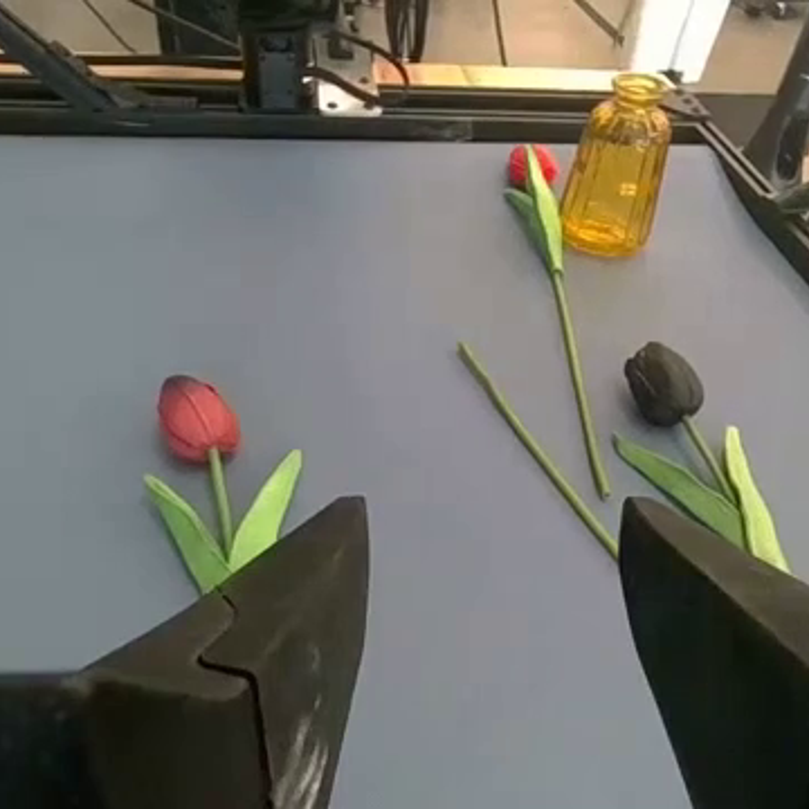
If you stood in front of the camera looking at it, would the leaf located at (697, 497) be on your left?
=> yes
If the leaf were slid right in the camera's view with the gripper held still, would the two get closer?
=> no
